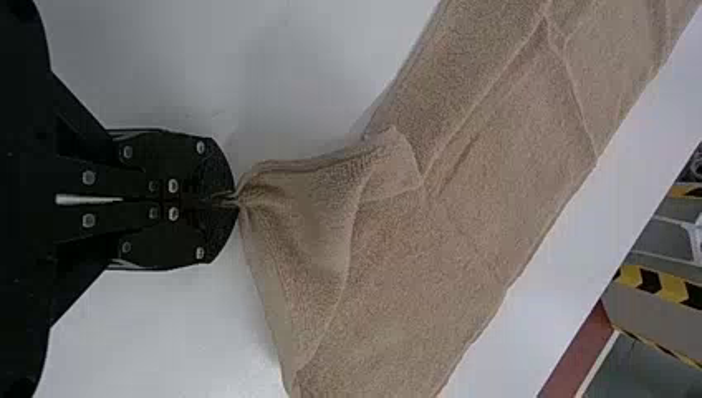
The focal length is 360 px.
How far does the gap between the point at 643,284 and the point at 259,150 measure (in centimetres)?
239.5

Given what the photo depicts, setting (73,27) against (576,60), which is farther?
(576,60)

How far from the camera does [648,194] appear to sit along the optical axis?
51.8 centimetres

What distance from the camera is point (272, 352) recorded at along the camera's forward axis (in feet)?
0.82

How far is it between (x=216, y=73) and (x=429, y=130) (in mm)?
159

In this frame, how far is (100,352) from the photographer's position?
0.650ft

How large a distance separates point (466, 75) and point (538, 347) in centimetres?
34.7

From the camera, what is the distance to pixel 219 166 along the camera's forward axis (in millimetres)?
195

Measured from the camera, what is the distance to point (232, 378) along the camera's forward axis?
24.0cm

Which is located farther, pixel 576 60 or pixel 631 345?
pixel 631 345

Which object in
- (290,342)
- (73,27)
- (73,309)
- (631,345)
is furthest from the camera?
(631,345)

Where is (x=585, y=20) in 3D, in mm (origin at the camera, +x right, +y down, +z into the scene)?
(231, -178, 360)

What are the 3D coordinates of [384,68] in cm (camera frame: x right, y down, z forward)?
(2.0, -9.1, 25.3)

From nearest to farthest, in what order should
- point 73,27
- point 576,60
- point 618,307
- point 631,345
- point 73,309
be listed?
point 73,27 < point 73,309 < point 576,60 < point 618,307 < point 631,345

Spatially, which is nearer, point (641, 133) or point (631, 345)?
point (641, 133)

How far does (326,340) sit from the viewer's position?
0.890 feet

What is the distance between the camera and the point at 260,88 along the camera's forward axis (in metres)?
0.21

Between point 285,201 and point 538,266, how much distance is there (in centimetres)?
31.7

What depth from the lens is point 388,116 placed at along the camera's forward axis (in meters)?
0.26

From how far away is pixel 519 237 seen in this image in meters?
0.36

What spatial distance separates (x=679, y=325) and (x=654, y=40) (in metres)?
2.26

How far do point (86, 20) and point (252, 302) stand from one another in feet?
0.58

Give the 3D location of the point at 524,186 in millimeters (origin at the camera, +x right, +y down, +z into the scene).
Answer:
(166, -11, 354)
